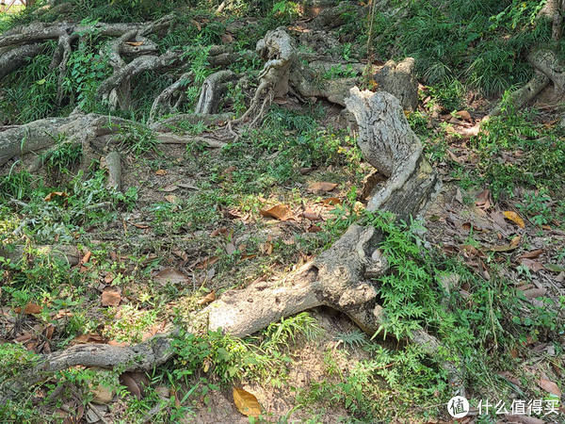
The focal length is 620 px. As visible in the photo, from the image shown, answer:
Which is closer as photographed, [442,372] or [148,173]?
[442,372]

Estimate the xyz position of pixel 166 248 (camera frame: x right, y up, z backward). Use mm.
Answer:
(-848, -264, -4500)

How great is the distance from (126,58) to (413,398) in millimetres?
6117

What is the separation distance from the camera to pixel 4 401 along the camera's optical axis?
3016 millimetres

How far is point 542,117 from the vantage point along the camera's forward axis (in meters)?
6.72

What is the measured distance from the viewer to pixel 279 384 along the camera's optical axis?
11.6ft

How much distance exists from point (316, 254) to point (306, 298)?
466 millimetres

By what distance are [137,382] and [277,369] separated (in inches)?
31.6

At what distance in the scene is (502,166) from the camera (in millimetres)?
5812

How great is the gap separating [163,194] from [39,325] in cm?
185

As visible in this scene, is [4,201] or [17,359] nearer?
[17,359]

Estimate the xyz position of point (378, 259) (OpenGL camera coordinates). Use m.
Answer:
(0.62, -0.31, -3.99)

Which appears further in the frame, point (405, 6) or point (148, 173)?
point (405, 6)

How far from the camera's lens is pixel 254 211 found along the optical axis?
497 cm

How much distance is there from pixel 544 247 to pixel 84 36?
6.17 m

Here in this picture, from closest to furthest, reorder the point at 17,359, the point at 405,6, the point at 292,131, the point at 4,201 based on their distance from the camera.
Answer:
the point at 17,359 → the point at 4,201 → the point at 292,131 → the point at 405,6

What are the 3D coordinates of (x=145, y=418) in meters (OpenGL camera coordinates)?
(-0.71, -1.08, -3.21)

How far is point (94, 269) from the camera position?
417cm

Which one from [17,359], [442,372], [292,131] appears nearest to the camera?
[17,359]

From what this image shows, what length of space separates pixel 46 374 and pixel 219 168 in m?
2.90

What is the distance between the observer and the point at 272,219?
4.93m

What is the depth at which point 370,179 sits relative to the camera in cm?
504

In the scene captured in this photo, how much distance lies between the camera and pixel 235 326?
11.9ft
